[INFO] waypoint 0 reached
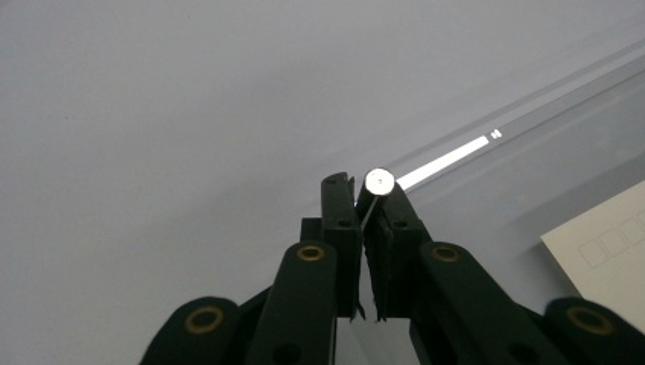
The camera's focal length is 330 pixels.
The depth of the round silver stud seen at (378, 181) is 9 centimetres.
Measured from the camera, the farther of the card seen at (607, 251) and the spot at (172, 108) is the spot at (172, 108).
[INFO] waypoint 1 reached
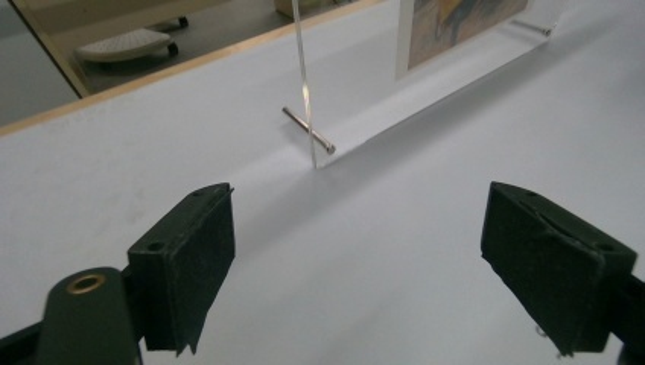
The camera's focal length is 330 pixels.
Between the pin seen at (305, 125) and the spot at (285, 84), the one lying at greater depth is the spot at (285, 84).
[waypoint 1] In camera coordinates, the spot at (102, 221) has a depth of 24 centimetres.
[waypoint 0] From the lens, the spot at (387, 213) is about 9 centimetres away.
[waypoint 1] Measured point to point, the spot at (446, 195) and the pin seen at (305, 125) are 13 centimetres apart.
